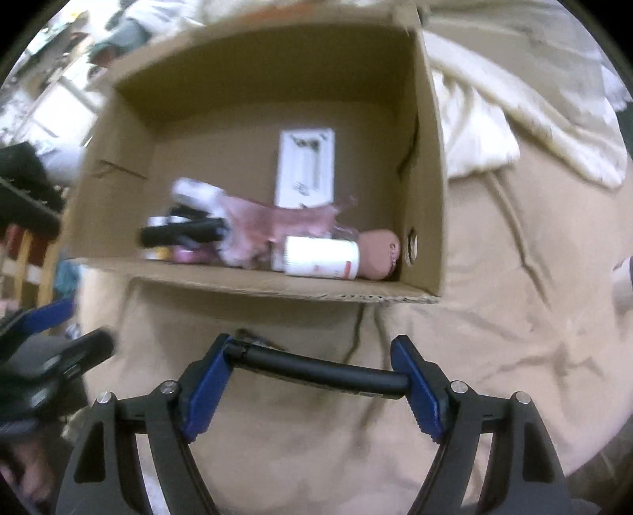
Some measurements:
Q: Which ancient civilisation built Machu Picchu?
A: The Inca
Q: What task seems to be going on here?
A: A gripper seems to be about to pick up or sort small items in a box.
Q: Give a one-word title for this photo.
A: Gripper
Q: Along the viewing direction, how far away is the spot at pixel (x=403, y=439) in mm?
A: 150
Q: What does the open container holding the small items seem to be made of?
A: Brown cardboard
